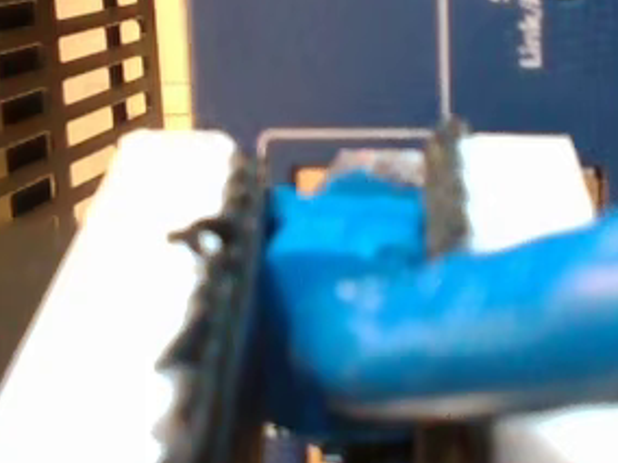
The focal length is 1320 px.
estimated 3D distance, the surface at (x=527, y=14) to the surface at (x=597, y=57): 7 mm
camera distance the surface at (x=527, y=14) minus the surface at (x=44, y=361): 33 mm
closest to lens, the surface at (x=62, y=9) or the surface at (x=349, y=27): the surface at (x=349, y=27)
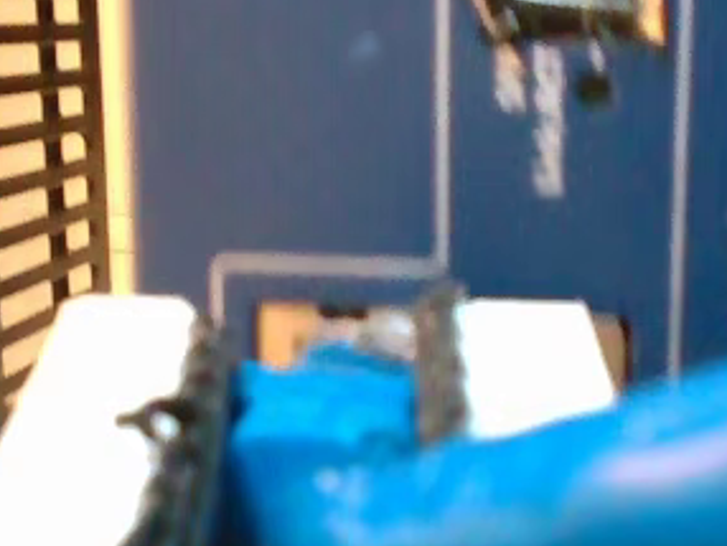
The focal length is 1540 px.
estimated 3D distance, the surface at (x=212, y=372) to the surface at (x=158, y=21): 28 mm
